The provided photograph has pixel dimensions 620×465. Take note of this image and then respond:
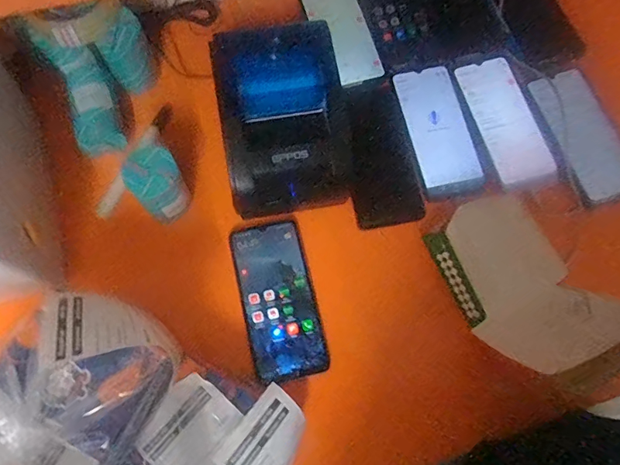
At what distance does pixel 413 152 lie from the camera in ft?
1.623

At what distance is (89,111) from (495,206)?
0.432m

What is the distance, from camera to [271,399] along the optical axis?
1.218ft

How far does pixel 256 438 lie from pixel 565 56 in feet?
1.757

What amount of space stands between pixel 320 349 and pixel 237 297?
0.098m

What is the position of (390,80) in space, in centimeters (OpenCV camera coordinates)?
(9.2, -17.4, 50.5)

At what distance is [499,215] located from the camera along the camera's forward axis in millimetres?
457

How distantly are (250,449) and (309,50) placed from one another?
1.207 ft

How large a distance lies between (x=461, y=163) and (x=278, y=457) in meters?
0.350

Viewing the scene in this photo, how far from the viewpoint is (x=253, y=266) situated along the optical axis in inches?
17.64

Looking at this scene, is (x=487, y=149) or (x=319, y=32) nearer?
(x=319, y=32)

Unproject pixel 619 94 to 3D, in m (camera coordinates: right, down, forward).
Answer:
(0.417, -0.187, 0.611)

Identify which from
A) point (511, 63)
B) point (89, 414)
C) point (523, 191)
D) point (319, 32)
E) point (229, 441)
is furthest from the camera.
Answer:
point (511, 63)

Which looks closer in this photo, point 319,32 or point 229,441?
point 229,441

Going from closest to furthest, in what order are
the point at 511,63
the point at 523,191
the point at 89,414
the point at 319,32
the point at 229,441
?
1. the point at 89,414
2. the point at 229,441
3. the point at 319,32
4. the point at 523,191
5. the point at 511,63

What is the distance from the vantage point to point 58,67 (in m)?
0.434

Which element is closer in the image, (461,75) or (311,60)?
(311,60)

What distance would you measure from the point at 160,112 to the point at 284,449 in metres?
0.373

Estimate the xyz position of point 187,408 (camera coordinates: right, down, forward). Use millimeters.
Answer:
(-102, 146, 356)

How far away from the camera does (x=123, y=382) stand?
0.316 metres

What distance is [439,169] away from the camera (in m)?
0.489

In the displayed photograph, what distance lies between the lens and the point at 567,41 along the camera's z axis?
512mm

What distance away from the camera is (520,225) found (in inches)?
17.84
